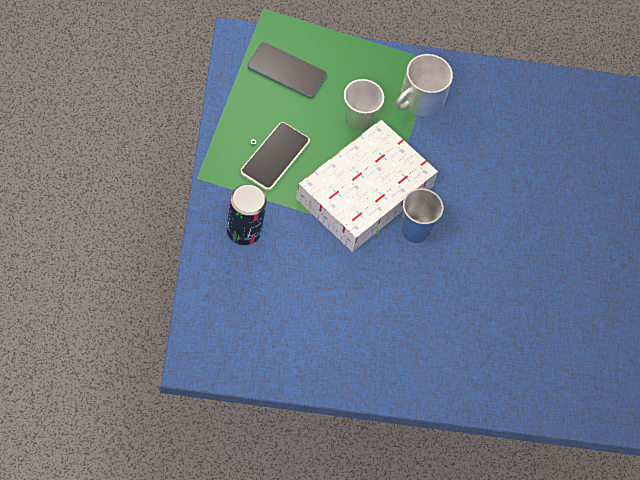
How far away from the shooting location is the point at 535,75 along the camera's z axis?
3.705m

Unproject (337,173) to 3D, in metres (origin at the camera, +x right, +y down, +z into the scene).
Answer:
(0.033, -0.126, 3.472)

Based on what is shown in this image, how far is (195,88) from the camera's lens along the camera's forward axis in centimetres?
432.5

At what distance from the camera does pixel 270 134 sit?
3556mm

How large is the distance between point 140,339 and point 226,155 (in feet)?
2.075

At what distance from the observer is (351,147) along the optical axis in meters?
3.504

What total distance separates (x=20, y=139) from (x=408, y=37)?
97.5 centimetres

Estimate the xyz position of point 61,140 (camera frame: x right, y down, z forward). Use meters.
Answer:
(-0.594, -0.229, 4.214)

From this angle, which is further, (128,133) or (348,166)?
(128,133)

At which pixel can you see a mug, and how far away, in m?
(425,85), 3.657 m

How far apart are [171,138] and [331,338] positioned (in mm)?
1044

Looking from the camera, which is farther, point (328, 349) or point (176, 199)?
point (176, 199)

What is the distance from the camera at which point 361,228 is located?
11.217ft

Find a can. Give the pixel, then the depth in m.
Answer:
(246,214), 3.335 m

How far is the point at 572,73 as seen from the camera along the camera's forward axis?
371.7 centimetres

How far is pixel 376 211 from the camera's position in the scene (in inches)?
135.45

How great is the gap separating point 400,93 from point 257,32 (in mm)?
313

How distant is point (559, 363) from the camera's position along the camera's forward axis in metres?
3.392

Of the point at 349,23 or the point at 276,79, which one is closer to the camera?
the point at 276,79
